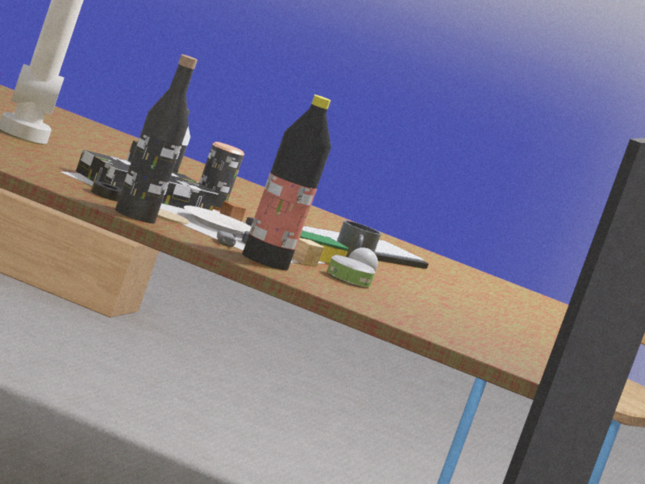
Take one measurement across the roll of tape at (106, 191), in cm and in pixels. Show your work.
True size ≈ 5.2 cm
Edges: (92, 186), (118, 195)
Size in the image = √((118 − 92)² + (195 − 186)²) = 28 px
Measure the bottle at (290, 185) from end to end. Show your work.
True size ≈ 31.5 cm
Edges: (263, 265), (322, 96)
Size in the image = √((322 − 263)² + (265 − 96)²) = 179 px
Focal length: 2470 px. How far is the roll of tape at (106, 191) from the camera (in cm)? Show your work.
Distance = focal length × true size ÷ size in the image = 2470 × 5.2 ÷ 28 = 458.7 cm
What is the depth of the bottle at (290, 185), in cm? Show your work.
Distance = focal length × true size ÷ size in the image = 2470 × 31.5 ÷ 179 = 434.7 cm
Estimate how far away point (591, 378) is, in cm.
465.0
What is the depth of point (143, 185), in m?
4.38
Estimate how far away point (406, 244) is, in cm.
534.5
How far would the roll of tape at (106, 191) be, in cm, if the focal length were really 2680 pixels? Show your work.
Distance = focal length × true size ÷ size in the image = 2680 × 5.2 ÷ 28 = 497.7 cm
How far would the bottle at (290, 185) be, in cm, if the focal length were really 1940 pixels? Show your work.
Distance = focal length × true size ÷ size in the image = 1940 × 31.5 ÷ 179 = 341.4 cm
